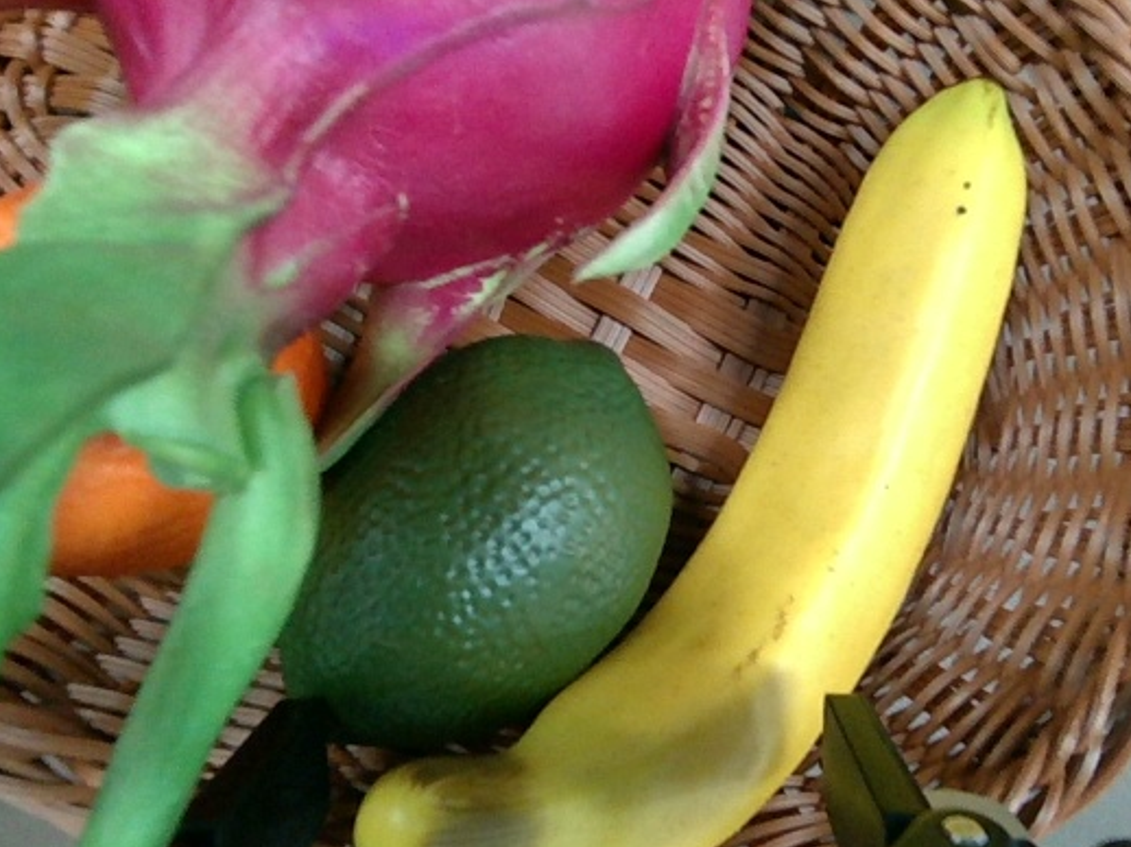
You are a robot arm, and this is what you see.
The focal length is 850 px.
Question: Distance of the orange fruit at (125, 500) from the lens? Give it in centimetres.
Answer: The orange fruit at (125, 500) sits about 12.3 cm away.

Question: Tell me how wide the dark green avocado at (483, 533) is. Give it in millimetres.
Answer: Somewhere near 54 mm.

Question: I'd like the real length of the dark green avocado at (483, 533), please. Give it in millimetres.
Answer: Approximately 76 mm.

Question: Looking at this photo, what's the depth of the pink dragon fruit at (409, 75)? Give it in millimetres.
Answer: I'd say 115 mm.

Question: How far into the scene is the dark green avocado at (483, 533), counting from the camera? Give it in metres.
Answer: That's 0.135 m.

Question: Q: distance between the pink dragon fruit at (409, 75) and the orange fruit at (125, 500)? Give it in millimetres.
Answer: Estimated: 74 mm.

